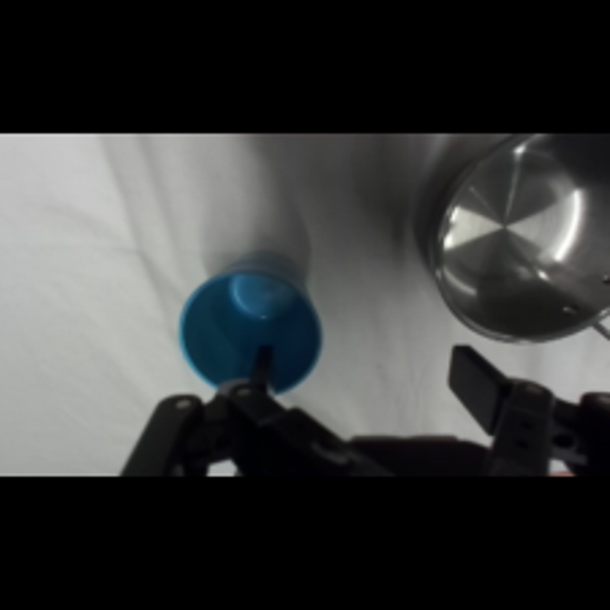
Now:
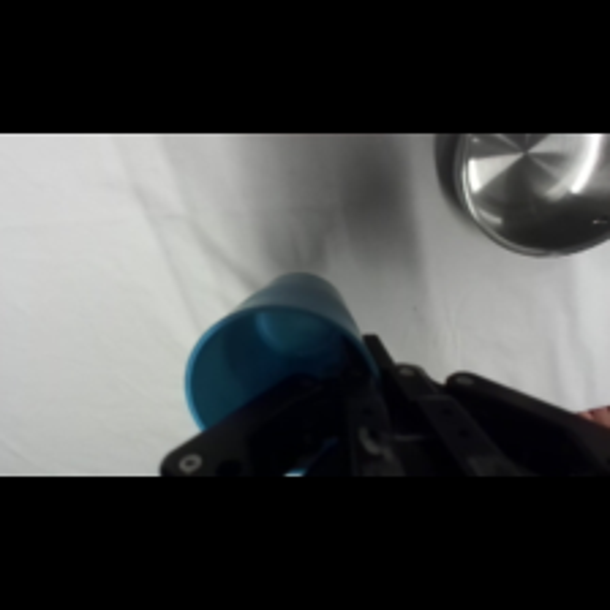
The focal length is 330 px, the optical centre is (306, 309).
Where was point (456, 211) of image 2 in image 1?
[429, 275]
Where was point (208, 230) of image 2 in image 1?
[163, 267]
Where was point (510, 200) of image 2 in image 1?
[486, 271]
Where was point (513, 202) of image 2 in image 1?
[488, 274]
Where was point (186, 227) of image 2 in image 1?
[138, 262]
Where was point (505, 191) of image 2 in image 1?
[481, 262]
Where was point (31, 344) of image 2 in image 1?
out of view
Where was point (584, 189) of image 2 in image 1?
[559, 270]
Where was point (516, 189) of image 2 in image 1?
[492, 261]
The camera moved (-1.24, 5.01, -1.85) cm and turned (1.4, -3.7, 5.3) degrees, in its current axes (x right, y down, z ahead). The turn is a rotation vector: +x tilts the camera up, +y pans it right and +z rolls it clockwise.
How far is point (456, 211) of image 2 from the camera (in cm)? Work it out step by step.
Same point in image 1: (429, 275)
Lens distortion: small
Without the rotation = (429, 275) rotated by (-1.4, 3.7, -5.3) degrees = (450, 270)
Disparity in y = 270 - 211 = 59 px
Pixels from centre = 270 - 309 = -39 px
Depth = (focal length × move down - pixels from centre × move ahead) / disparity = (330 × 5.01 - (-39) × (-1.85)) / 59 = (1653.3 - 72.15) / 59 = 1581.15 / 59 = 26.8 cm
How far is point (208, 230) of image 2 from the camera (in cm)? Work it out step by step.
Same point in image 1: (163, 267)
Lens distortion: small
Without the rotation = (163, 267) rotated by (-1.4, 3.7, -5.3) degrees = (185, 288)
Disparity in y = 288 - 230 = 58 px
Pixels from centre = 288 - 309 = -21 px
Depth = (focal length × move down - pixels from centre × move ahead) / disparity = (330 × 5.01 - (-21) × (-1.85)) / 58 = (1653.3 - 38.85) / 58 = 1614.45 / 58 = 27.8 cm
